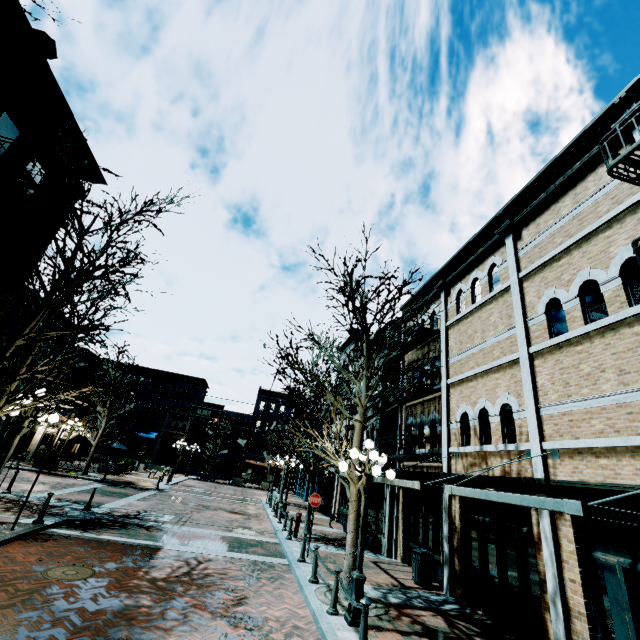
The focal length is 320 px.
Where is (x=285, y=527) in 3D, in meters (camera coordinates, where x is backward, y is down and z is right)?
(-15.45, 10.02, -1.67)

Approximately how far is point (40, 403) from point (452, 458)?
1259cm

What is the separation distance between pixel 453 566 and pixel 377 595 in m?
2.94

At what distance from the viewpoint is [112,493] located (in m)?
18.5

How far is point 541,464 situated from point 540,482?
457mm

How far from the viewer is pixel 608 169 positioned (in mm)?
6402

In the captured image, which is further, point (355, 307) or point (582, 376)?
point (355, 307)

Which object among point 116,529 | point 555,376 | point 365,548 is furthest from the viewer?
point 365,548

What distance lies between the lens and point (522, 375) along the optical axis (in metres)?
8.88

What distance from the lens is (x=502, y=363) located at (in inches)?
388

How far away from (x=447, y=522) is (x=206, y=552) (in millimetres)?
7937

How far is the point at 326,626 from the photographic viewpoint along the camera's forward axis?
21.0 feet

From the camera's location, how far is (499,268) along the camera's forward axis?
11.1m

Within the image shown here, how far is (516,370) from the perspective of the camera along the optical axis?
9336 mm

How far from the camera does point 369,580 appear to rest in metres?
9.99

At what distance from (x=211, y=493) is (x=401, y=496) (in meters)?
18.9

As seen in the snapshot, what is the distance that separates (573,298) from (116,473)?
32.6 meters

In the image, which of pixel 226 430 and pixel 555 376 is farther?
pixel 226 430

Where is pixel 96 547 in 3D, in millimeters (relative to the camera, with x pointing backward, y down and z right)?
(-9188, 6532, -6417)

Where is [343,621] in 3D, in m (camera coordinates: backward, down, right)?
(-6.77, 6.38, 0.50)

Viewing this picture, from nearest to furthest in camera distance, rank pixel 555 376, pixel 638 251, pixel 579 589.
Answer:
pixel 638 251 < pixel 579 589 < pixel 555 376

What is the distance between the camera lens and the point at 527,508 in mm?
8148

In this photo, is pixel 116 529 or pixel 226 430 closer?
pixel 116 529
